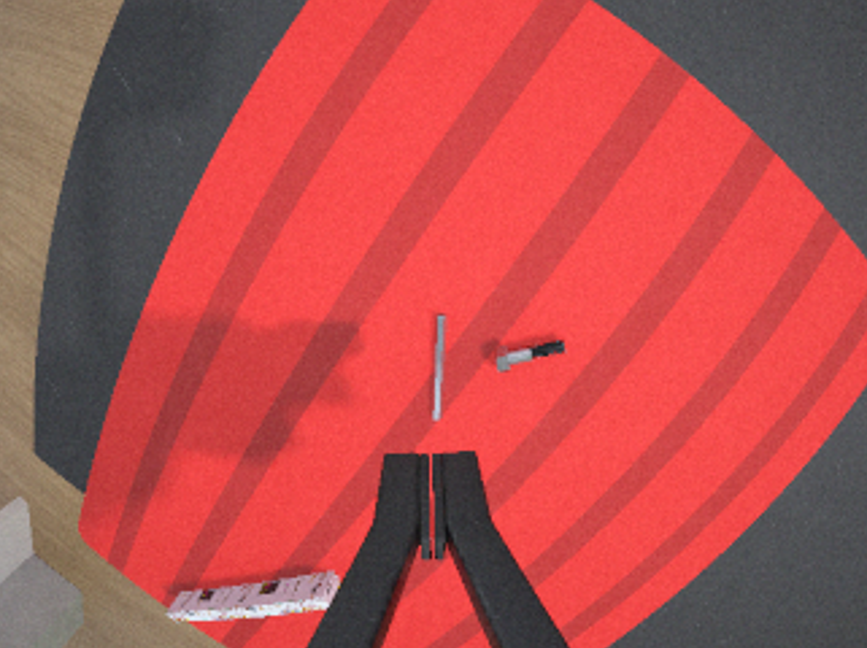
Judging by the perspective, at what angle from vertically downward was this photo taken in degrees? about 17°
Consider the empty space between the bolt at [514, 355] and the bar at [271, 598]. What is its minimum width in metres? about 0.14 meters
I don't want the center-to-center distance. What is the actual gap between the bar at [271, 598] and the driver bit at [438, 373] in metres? about 0.11 meters
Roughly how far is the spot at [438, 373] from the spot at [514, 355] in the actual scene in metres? about 0.03 meters
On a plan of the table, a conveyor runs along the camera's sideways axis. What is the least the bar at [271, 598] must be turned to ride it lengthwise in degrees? about 25°
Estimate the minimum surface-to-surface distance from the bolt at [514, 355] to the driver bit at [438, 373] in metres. about 0.02 meters
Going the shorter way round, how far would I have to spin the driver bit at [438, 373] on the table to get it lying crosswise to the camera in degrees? about 88°
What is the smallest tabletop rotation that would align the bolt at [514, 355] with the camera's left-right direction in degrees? about 15°
